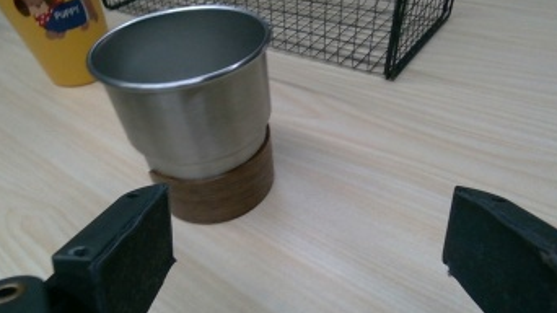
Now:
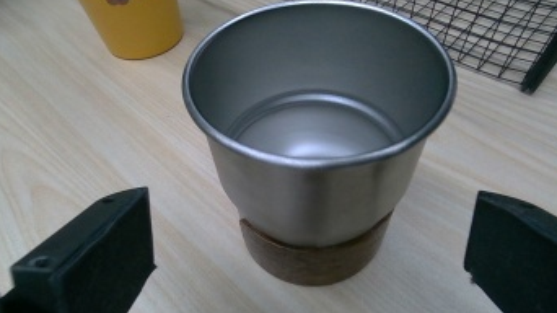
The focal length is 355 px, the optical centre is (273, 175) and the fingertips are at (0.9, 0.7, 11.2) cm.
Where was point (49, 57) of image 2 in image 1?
out of view
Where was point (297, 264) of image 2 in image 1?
[193, 198]
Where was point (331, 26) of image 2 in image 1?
[204, 27]
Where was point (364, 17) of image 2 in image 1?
[221, 15]
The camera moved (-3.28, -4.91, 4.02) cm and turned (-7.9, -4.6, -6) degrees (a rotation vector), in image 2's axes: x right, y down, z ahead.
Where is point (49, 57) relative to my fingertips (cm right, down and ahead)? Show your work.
In image 1: out of view, so can't triangulate
Estimated depth ≈ 27.1 cm
Right of the camera = (x - centre x) * depth / focal length = (49 - 273) * 27.1 / 355 = -17.1 cm
Down from the camera = (y - centre y) * depth / focal length = (57 - 175) * 27.1 / 355 = -9.0 cm
Offset = (right, down, depth) - fingertips = (-17.1, -9.0, 27.1) - (0.9, 0.7, 11.2) = (-18.0, -9.7, 15.9) cm
Between the fingers? no
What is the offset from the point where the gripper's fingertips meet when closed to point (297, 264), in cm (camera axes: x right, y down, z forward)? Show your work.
In image 1: (193, 198)
Lens distortion: small
With the camera's turn undone = (193, 198) rotated by (7.9, 4.6, 6) degrees = (223, 142)
Parallax in y = 142 - 264 = -122 px
Pixels from centre = 142 - 175 = -33 px
Depth = (focal length * move down - pixels from centre * move ahead) / parallax = (355 * (-4.91) - (-33) * 4.02) / (-122) = (-1743.05 - (-132.66)) / (-122) = -1610.39 / (-122) = 13.2 cm
Right of the camera = (x - centre x) * depth / focal length = (297 - 273) * 13.2 / 355 = 0.9 cm
Down from the camera = (y - centre y) * depth / focal length = (264 - 175) * 13.2 / 355 = 3.3 cm
Offset = (right, down, depth) - fingertips = (0.9, 3.3, 13.2) - (0.9, 0.7, 11.2) = (0.0, 2.6, 2.0) cm
Between the fingers? no
